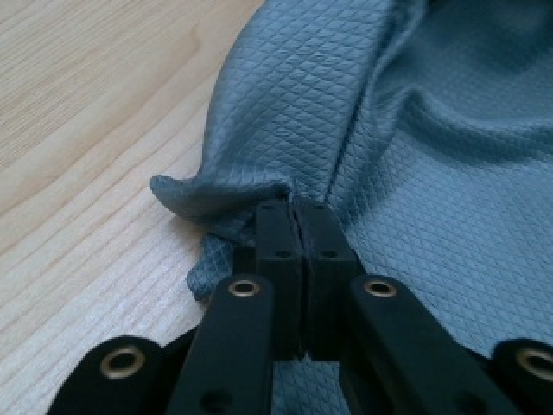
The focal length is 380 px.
Along the optical axis, the grey cloth at (446, 173) is offset behind the point at (266, 291) by 51mm.
The straight-line distance between the grey cloth at (446, 173) and the point at (291, 97) is 56mm.
For the point at (291, 97) versus the point at (308, 277), closer to the camera is the point at (308, 277).
